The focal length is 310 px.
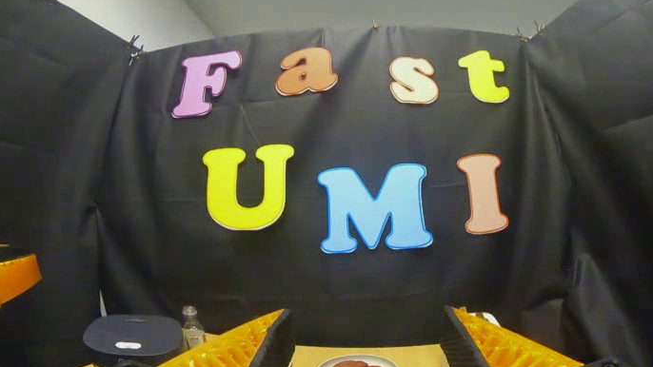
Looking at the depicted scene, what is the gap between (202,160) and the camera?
1.111 metres

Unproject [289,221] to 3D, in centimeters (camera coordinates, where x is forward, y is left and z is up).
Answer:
(104.2, 12.8, -14.6)

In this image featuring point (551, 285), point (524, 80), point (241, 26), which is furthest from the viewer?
point (241, 26)

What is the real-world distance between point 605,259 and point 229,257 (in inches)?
51.72

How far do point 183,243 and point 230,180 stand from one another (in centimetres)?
33.1

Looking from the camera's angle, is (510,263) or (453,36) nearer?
(510,263)

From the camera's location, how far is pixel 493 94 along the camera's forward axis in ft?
3.699

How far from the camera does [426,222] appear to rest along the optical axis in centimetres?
101.4

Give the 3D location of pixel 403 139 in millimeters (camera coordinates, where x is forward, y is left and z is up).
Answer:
(1100, -282, 187)

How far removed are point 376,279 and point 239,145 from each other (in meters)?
0.735

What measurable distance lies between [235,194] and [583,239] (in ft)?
4.250

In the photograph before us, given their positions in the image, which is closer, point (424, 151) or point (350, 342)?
point (350, 342)

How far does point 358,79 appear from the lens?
1.184m

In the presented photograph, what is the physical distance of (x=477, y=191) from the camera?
1017mm

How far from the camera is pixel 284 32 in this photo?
129.4cm

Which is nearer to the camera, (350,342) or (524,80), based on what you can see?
(350,342)

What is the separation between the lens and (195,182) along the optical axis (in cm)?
108.9

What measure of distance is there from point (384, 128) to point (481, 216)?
515 millimetres

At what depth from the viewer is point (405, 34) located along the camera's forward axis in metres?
1.256

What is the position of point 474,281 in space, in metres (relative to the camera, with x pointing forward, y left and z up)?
(0.941, -0.514, -0.401)

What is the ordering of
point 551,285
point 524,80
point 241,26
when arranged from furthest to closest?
point 241,26 > point 524,80 > point 551,285

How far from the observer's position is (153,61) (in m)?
1.257

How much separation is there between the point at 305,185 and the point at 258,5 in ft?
8.997
